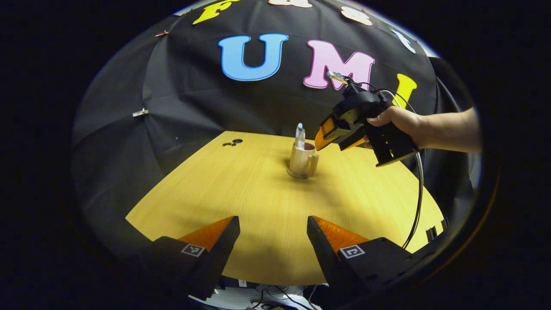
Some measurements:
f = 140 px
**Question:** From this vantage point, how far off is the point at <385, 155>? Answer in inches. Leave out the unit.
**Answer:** 6.9

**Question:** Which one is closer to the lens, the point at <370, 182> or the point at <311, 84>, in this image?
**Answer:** point at <370, 182>

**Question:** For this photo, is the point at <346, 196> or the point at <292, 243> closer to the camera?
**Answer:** point at <292, 243>

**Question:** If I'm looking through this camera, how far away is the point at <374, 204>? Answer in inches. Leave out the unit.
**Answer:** 12.0

